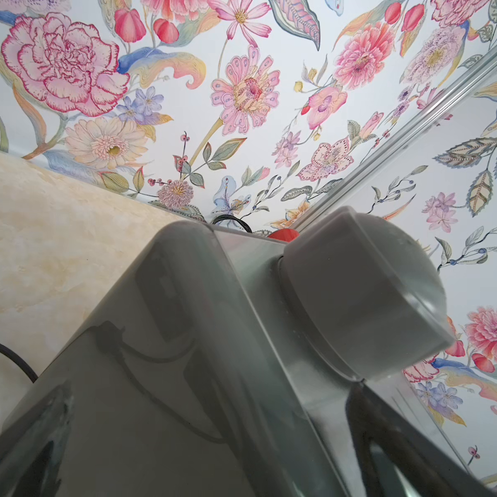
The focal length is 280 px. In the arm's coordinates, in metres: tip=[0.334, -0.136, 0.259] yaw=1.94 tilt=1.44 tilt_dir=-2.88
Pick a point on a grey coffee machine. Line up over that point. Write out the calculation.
Grey coffee machine: at (202, 392)
Spot straight below the gripper: (211, 400)
Gap right in the image ~ -0.002 m
Gap up in the image ~ 0.002 m
Image right, in the arm's axes = (cos(yaw), sin(yaw)) = (cos(1.94), sin(1.94)) = (-0.361, 0.933)
Image up, in the arm's axes = (-sin(yaw), cos(yaw)) = (-0.933, -0.361)
Move = gap right * image right + gap up * image up = -0.002 * (-0.361, 0.933) + 0.002 * (-0.933, -0.361) = (-0.001, -0.003) m
Goal = tip + move = (0.334, -0.136) + (-0.001, -0.003) = (0.333, -0.139) m
Length of the move = sqrt((-0.001)**2 + (-0.003)**2) = 0.003 m
Lined up before moving (within 0.02 m)? 0.003 < 0.02, so yes
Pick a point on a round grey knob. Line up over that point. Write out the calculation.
Round grey knob: at (379, 259)
Spot straight below the gripper: (211, 400)
Gap right in the image ~ 0.037 m
Gap up in the image ~ 0.040 m
Image right, in the arm's axes = (cos(yaw), sin(yaw)) = (cos(1.94), sin(1.94)) = (-0.361, 0.933)
Image up, in the arm's axes = (-sin(yaw), cos(yaw)) = (-0.933, -0.361)
Move = gap right * image right + gap up * image up = 0.037 * (-0.361, 0.933) + 0.040 * (-0.933, -0.361) = (-0.051, 0.020) m
Goal = tip + move = (0.334, -0.136) + (-0.051, 0.020) = (0.283, -0.116) m
Length of the move = sqrt((-0.051)**2 + 0.020**2) = 0.055 m
Lined up before moving (within 0.02 m)? 0.055 >= 0.02, so no
